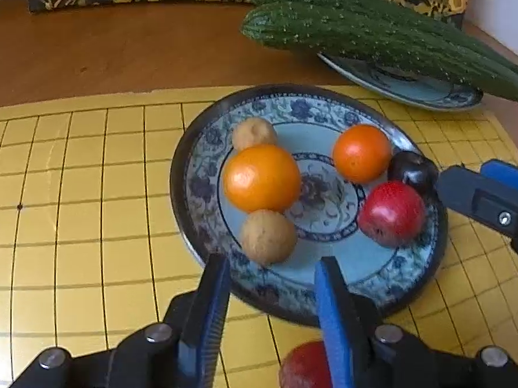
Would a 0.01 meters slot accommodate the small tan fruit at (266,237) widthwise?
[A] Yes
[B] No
B
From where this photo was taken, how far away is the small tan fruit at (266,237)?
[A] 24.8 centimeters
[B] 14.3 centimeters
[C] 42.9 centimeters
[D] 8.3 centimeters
B
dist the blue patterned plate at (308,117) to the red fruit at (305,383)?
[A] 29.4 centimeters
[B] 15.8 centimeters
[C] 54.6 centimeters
B
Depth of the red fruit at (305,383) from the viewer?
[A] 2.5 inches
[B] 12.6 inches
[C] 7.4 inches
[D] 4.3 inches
D
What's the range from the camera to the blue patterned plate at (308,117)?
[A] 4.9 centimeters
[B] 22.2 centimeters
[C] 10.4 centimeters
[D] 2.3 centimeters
B
